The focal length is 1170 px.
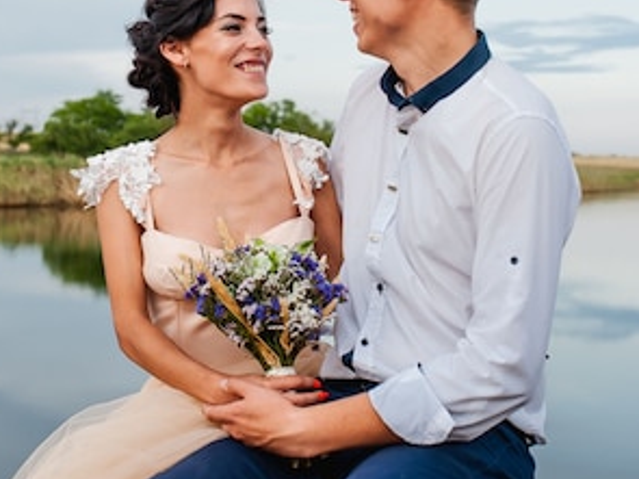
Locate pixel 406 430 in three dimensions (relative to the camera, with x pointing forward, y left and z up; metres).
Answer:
(2.36, -0.17, -0.38)

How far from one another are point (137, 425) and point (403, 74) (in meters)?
1.12

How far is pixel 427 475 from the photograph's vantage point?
2329mm

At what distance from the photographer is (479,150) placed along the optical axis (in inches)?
93.3

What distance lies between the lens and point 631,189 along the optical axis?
59.4m

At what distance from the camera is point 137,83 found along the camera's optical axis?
11.4ft

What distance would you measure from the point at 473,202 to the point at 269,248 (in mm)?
527

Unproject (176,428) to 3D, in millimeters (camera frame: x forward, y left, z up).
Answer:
(2945, 360, -472)

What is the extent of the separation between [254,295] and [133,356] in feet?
2.12

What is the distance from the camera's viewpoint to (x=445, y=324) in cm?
250

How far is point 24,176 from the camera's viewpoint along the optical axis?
30155 millimetres

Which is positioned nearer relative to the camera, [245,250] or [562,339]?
[245,250]

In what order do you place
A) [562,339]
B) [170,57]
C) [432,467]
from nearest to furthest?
[432,467], [170,57], [562,339]

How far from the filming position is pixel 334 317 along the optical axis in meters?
2.83

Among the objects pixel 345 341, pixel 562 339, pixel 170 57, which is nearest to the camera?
pixel 345 341

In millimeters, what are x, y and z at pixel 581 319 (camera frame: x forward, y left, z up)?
(18242, -3970, -1206)

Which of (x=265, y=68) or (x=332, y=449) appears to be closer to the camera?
(x=332, y=449)

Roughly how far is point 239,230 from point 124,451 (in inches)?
29.8

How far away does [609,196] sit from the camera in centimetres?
5331

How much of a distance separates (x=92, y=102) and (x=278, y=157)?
184ft

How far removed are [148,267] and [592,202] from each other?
149 feet

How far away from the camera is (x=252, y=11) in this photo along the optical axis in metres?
3.19
